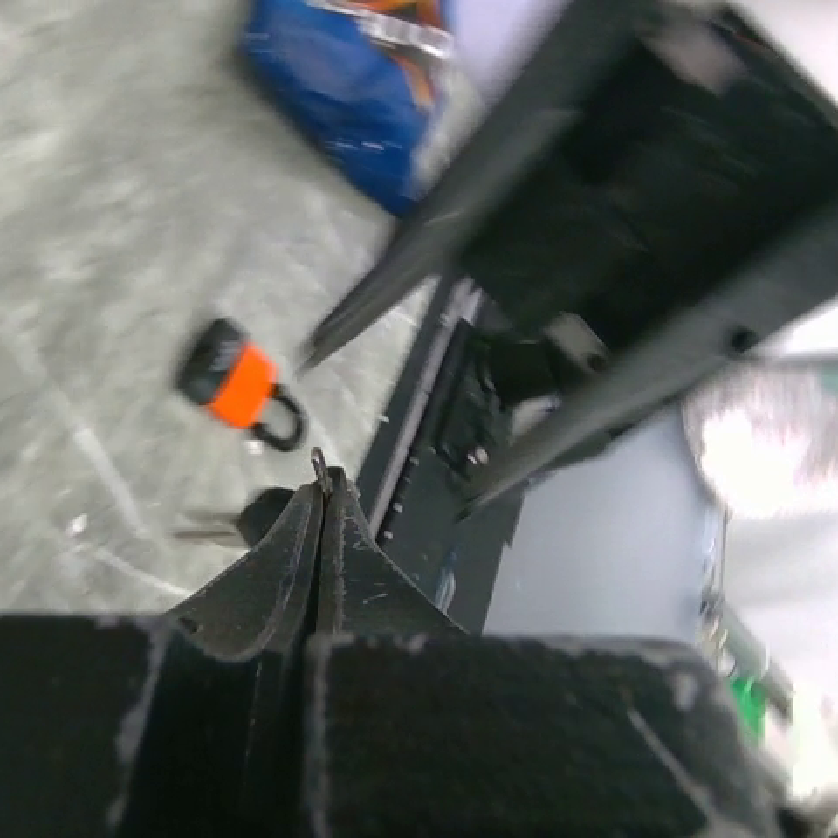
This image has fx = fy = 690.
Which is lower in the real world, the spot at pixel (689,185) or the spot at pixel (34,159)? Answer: The spot at pixel (34,159)
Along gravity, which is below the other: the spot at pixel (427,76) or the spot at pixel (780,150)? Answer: The spot at pixel (427,76)
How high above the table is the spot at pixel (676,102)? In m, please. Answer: 0.257 m
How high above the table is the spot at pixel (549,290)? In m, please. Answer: 0.208 m
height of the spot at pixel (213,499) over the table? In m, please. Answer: 0.000 m
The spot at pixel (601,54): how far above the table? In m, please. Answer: 0.249 m
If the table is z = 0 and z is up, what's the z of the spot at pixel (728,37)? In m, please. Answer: 0.271 m
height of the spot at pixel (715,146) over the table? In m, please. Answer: 0.262 m
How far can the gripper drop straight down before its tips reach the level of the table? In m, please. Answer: 0.194 m
